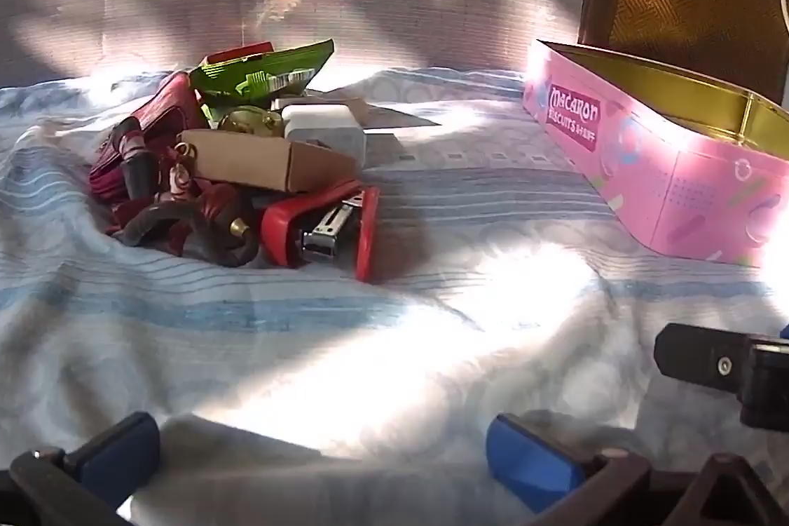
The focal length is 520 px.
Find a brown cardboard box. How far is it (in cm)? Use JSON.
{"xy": [241, 159], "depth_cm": 22.9}
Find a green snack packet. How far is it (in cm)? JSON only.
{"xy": [245, 80], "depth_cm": 31.3}
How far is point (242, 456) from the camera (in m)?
0.146
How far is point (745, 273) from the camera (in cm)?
23.6
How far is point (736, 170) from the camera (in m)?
0.211
